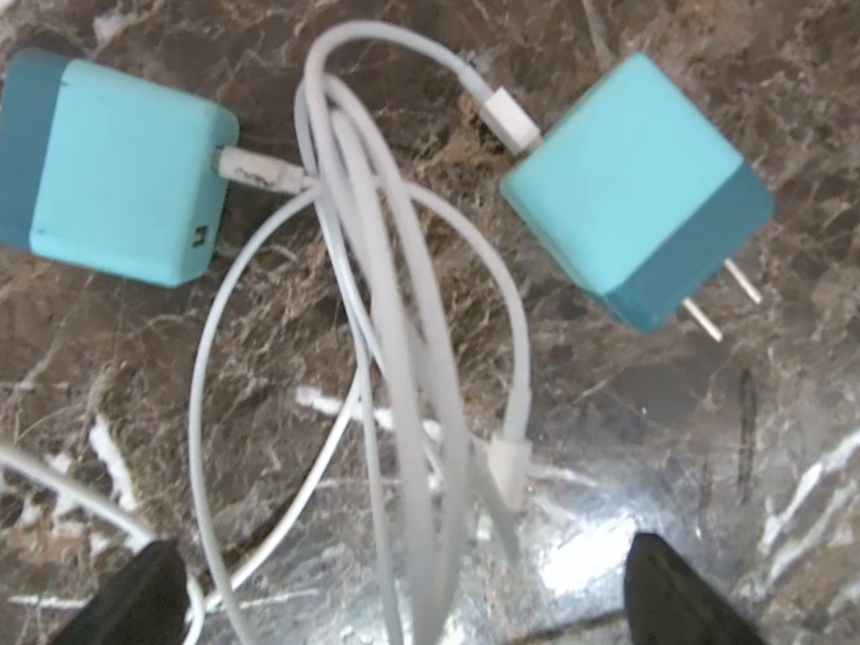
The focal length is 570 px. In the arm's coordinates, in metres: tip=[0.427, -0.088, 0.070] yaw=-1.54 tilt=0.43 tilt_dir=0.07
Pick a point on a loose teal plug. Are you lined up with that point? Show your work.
Loose teal plug: at (113, 172)
Spot straight below the gripper: (409, 440)
Gap right in the image ≈ -0.065 m
Gap up in the image ≈ 0.064 m
Image right, in the arm's axes = (cos(yaw), sin(yaw)) = (cos(-1.54), sin(-1.54)) = (0.031, -1.000)
Image up, in the arm's axes = (-sin(yaw), cos(yaw)) = (1.000, 0.031)
Move = gap right * image right + gap up * image up = -0.065 * (0.031, -1.000) + 0.064 * (1.000, 0.031) = (0.062, 0.067) m
New position = tip + move = (0.427, -0.088) + (0.062, 0.067) = (0.489, -0.021) m
Distance to move = sqrt(0.062^2 + 0.067^2) = 0.091 m
Lined up (within 0.02 m)? 0.091 >= 0.02, so no
